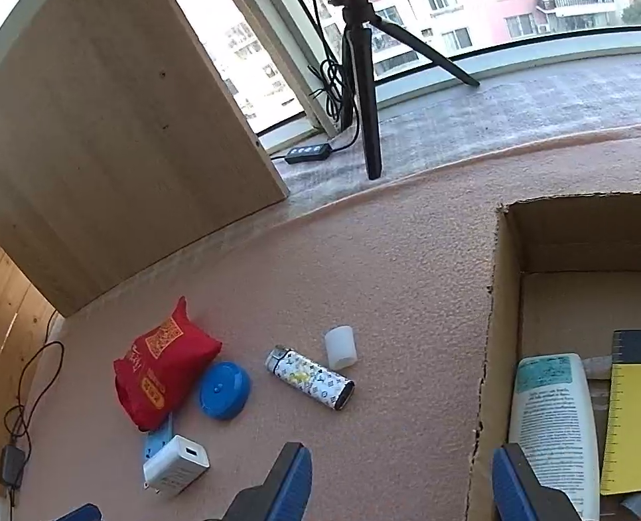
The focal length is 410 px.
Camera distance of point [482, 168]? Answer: ~34.8 centimetres.
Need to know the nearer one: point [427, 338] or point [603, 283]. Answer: Point [603, 283].
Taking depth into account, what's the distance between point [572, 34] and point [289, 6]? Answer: ~36.2 centimetres.
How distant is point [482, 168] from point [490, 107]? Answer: ~12.2 centimetres.
